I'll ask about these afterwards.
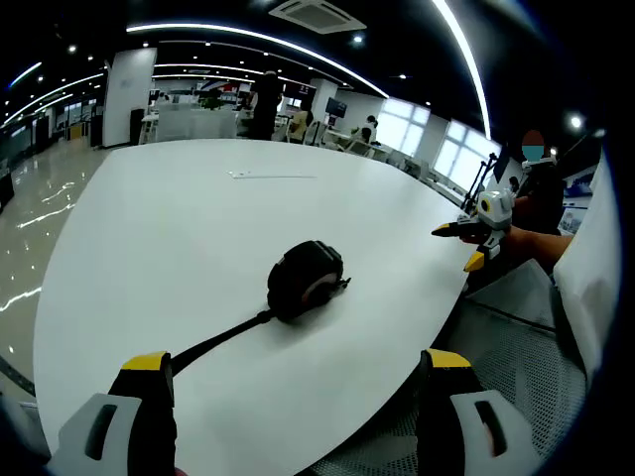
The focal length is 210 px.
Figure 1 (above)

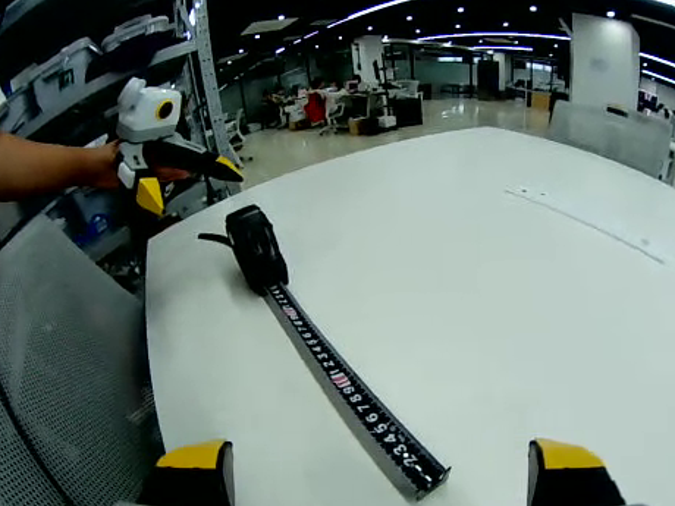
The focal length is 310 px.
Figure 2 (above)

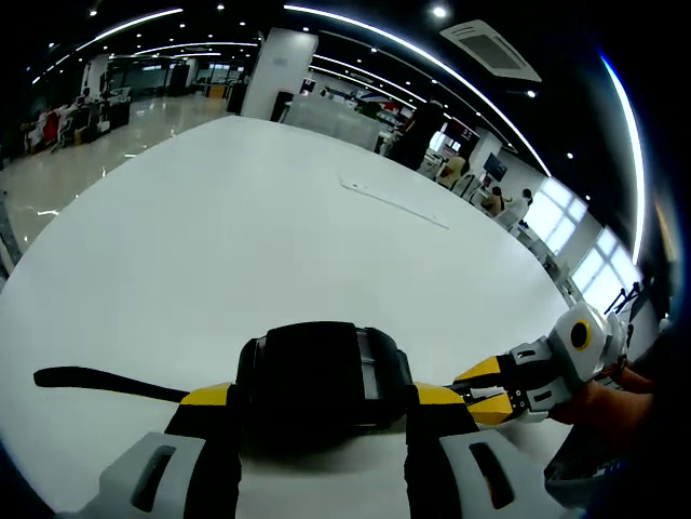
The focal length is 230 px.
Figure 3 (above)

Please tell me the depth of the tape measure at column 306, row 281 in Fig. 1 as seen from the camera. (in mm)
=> 208 millimetres
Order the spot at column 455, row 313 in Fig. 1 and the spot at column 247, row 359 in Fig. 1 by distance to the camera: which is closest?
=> The spot at column 247, row 359 in Fig. 1
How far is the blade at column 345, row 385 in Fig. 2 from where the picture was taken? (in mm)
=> 208 millimetres
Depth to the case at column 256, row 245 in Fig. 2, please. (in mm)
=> 319 millimetres
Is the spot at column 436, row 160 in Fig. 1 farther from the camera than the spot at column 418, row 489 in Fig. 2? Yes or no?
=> Yes
